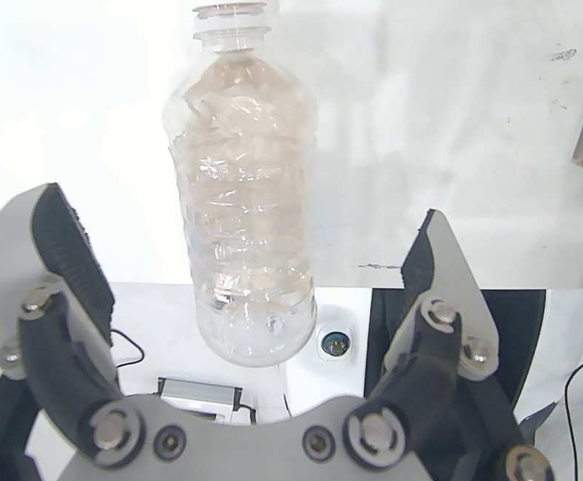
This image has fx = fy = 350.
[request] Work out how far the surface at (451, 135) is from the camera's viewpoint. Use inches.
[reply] It's roughly 7.7 in from the lens.
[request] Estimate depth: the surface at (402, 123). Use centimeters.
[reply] The depth is 18.9 cm.
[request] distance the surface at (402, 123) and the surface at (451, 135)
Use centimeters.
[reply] Around 2.8 cm.
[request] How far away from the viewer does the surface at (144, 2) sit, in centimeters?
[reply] Roughly 14.6 cm.
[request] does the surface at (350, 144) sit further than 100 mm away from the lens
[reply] Yep.
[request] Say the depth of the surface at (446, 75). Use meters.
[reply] About 0.177 m.
